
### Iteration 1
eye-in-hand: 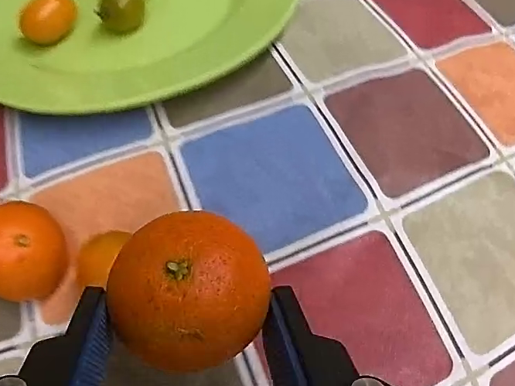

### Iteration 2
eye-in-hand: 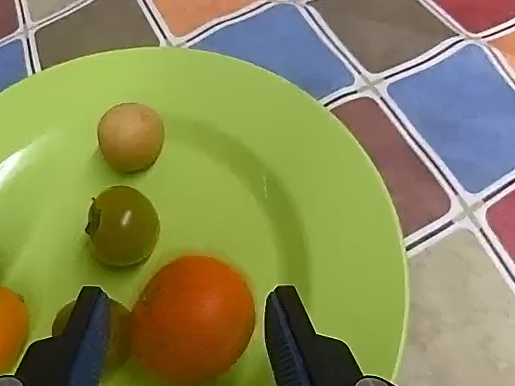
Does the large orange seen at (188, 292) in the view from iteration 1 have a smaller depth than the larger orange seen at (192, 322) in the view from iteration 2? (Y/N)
Y
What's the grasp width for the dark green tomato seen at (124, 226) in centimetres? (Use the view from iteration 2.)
~2.6 centimeters
